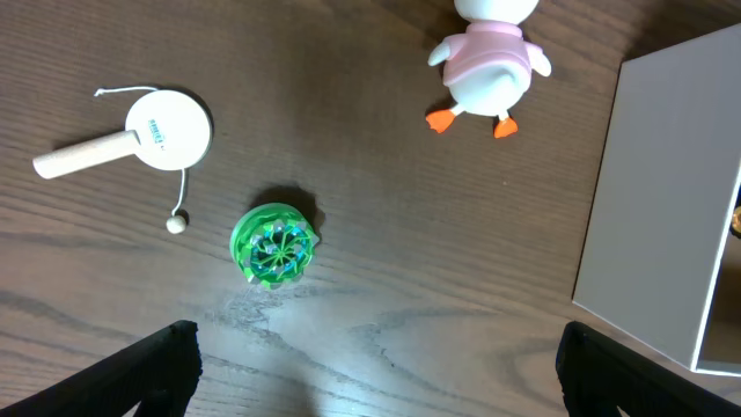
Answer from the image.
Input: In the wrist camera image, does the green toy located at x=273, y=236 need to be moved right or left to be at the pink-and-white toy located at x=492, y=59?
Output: right
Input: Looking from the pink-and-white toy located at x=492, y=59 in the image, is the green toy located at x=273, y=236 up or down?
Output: down
